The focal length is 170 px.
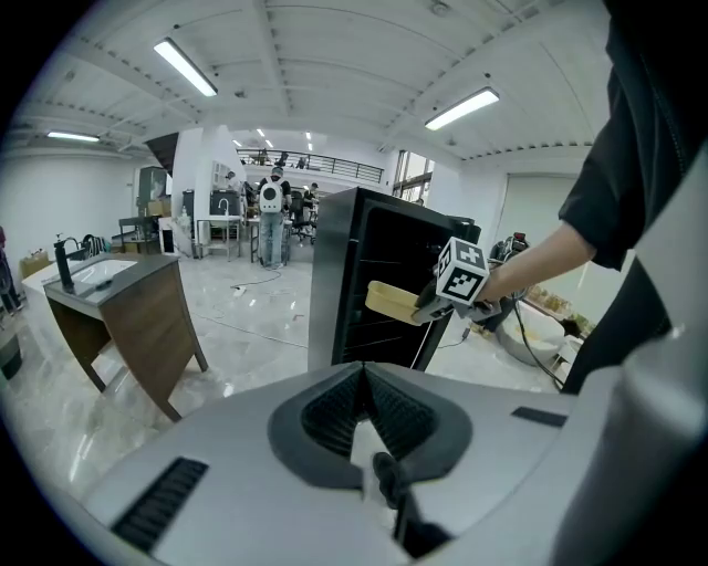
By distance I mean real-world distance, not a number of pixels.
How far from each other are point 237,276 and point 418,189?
16.684 ft

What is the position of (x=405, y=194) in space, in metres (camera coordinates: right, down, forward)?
(1.566, -2.797, 4.837)

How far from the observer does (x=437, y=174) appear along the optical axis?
12.426 ft

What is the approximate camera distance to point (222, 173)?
2558mm

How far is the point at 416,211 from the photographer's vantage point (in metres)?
0.38

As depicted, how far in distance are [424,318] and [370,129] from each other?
152.77 inches

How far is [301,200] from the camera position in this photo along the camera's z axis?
11.256ft

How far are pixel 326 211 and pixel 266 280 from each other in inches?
81.74

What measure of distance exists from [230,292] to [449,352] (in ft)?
8.21

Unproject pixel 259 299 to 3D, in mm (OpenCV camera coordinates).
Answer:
(-1097, 195, 1741)

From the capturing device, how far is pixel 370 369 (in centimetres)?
9.8

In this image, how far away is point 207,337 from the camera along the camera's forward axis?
1.05m

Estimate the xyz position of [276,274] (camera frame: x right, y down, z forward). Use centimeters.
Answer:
(-122.5, -11.0, 241.5)

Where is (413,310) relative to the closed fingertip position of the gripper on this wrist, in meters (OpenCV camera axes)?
(0.123, 0.011, 0.259)

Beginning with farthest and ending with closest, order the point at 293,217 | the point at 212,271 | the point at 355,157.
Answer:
the point at 355,157, the point at 293,217, the point at 212,271

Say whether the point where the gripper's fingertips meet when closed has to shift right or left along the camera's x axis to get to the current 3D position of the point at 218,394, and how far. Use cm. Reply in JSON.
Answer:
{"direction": "left", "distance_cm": 82.4}

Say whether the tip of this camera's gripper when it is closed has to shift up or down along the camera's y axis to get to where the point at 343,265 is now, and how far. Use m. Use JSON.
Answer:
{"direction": "up", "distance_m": 0.089}

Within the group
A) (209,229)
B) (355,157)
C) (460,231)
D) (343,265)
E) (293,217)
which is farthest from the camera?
(355,157)

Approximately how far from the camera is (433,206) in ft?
13.24

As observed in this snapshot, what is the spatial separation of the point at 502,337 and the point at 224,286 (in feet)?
12.15

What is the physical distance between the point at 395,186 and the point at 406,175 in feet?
1.70

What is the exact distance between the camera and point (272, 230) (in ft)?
7.96

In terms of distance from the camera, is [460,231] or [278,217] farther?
[278,217]

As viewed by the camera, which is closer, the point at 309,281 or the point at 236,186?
the point at 309,281

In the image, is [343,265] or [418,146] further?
[418,146]

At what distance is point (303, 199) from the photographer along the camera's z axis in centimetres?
344.2

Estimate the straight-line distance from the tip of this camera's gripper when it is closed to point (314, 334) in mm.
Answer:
594
